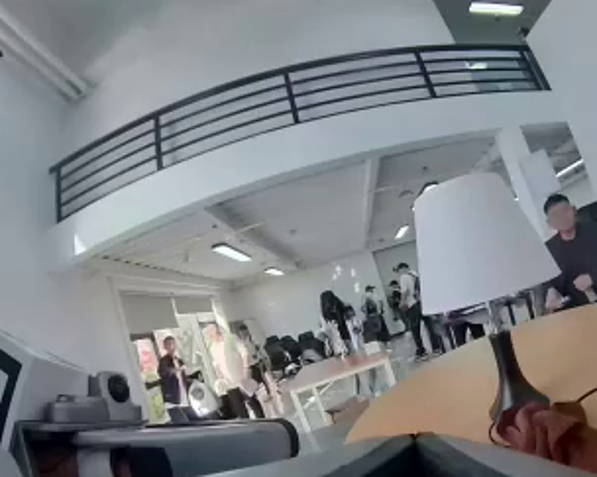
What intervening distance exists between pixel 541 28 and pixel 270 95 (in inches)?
125.53

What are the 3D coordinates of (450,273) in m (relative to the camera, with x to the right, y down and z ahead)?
(0.180, 0.040, 0.322)

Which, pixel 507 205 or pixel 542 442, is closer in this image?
pixel 542 442

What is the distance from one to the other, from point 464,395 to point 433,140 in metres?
2.81

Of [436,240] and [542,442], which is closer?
[542,442]

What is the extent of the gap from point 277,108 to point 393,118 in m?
1.19

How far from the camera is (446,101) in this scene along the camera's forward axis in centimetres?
273.9

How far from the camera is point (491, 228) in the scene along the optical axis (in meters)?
0.30

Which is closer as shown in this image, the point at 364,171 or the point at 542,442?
the point at 542,442

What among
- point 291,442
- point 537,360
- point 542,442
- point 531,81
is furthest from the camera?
point 531,81

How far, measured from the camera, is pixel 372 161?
308.0cm

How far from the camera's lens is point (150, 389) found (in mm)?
3962

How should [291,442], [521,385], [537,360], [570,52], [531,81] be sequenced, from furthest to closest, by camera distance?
[531,81]
[570,52]
[537,360]
[521,385]
[291,442]

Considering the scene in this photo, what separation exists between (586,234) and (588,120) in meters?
1.76

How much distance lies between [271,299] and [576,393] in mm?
5300

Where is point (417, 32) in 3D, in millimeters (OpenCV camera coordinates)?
(1200, -2565, 3135)

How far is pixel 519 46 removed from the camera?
2.82 meters

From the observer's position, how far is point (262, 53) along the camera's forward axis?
3309 millimetres

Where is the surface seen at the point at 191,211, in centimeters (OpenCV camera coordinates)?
(-108.5, -28.5, 320.3)

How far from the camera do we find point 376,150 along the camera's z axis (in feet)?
9.11

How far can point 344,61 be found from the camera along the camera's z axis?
123.57 inches

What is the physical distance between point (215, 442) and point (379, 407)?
608 mm

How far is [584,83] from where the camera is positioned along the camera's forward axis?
193.3 cm
